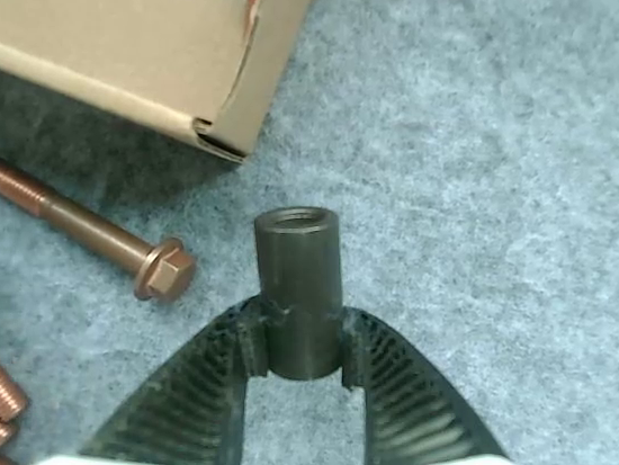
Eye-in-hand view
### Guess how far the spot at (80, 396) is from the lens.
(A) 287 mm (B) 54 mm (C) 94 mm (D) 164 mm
(D) 164 mm

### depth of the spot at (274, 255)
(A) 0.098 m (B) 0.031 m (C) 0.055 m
(A) 0.098 m

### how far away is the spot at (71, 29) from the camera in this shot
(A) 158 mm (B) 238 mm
(A) 158 mm

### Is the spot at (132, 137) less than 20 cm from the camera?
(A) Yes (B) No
(A) Yes

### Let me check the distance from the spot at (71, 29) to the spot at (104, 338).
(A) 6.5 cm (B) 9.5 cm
(B) 9.5 cm

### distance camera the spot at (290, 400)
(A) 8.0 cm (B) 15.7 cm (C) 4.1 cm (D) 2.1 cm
(B) 15.7 cm

